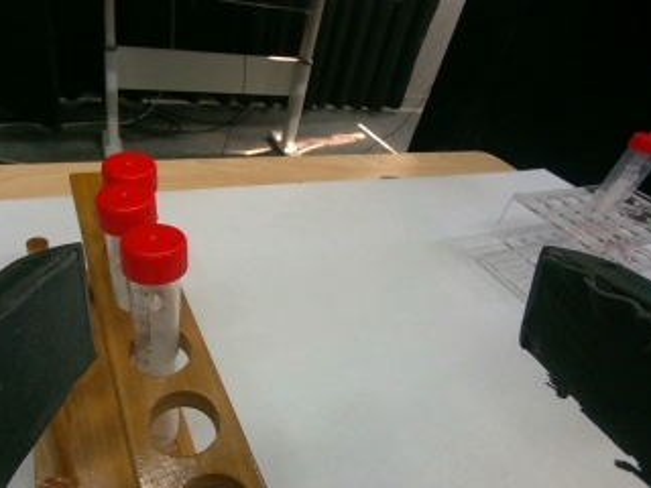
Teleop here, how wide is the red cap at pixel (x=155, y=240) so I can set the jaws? 1.9 centimeters.
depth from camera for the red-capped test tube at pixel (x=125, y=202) 15.1 centimeters.
